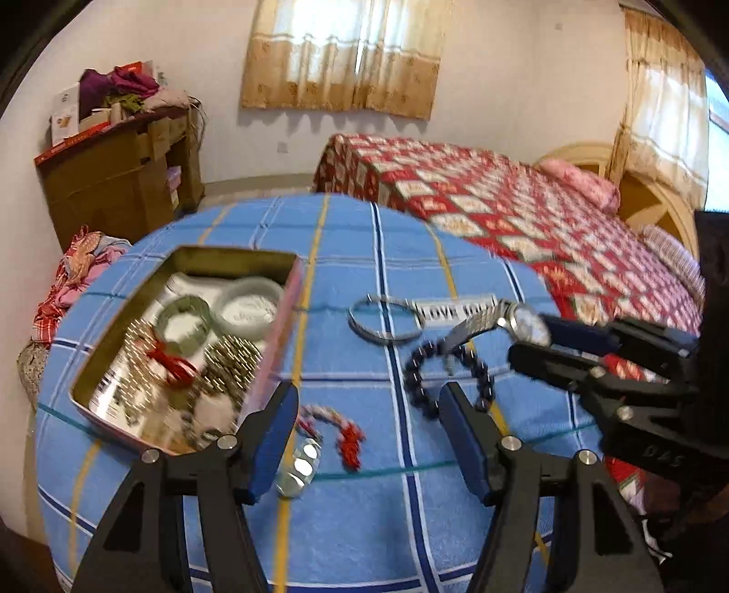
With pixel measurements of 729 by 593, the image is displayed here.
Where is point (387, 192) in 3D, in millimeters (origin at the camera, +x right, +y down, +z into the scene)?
(52, -317, 679)

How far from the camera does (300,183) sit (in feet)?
6.850

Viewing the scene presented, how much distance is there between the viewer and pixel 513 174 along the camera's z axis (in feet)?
3.687

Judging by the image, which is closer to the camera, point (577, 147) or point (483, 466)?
point (483, 466)

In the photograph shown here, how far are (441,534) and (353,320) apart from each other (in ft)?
0.624

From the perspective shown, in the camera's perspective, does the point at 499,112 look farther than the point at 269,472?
Yes

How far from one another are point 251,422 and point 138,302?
0.210m

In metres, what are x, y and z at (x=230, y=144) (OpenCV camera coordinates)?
(-1.041, -1.285, 1.653)

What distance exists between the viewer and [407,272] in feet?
1.046

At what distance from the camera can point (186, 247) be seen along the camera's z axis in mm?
244

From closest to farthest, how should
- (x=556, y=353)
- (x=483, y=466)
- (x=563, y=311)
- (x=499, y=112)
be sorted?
1. (x=483, y=466)
2. (x=556, y=353)
3. (x=563, y=311)
4. (x=499, y=112)

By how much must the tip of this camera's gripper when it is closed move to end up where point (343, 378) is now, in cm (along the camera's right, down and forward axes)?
(-1.8, 1.5, 8.4)

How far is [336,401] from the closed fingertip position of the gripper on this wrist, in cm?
7.7

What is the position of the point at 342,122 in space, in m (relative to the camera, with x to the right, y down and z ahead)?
(-0.195, -1.501, 1.818)

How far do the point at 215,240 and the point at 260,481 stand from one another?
0.338 meters

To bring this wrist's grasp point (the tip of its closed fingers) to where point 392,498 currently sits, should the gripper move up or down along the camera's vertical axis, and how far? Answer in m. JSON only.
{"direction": "down", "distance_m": 0.079}

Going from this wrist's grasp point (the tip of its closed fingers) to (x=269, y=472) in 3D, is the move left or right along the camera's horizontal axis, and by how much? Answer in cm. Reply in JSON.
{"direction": "left", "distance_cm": 3.1}

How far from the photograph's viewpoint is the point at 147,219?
0.849 meters

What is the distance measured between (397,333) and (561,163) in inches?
81.52

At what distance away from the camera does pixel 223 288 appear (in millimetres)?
263

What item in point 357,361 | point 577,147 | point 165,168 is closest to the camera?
point 357,361

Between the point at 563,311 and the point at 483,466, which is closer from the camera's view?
the point at 483,466

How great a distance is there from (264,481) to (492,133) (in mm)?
2970

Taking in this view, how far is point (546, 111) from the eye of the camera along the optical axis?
5.297 feet

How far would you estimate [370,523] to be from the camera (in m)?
0.133

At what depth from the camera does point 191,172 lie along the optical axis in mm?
1425

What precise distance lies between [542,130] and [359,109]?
163.5cm
